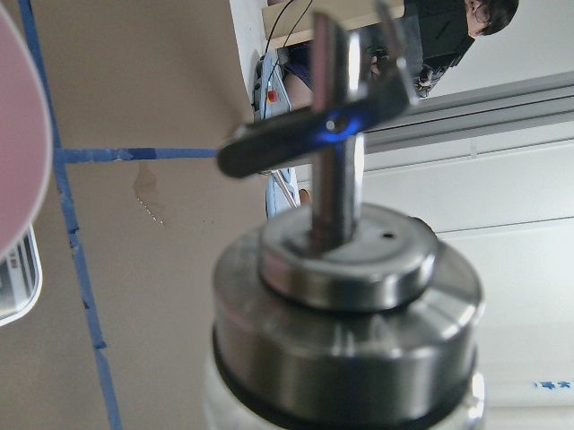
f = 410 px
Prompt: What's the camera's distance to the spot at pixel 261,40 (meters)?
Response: Roughly 1.160 m.

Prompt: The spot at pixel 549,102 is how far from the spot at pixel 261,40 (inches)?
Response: Roughly 32.9 in.

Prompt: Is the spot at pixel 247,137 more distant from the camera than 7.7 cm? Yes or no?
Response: Yes.

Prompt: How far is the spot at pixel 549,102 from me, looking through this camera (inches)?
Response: Roughly 20.2 in.

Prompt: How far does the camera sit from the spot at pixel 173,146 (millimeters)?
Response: Roughly 405 mm.

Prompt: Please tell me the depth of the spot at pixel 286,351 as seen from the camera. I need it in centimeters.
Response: Roughly 11.2 cm.

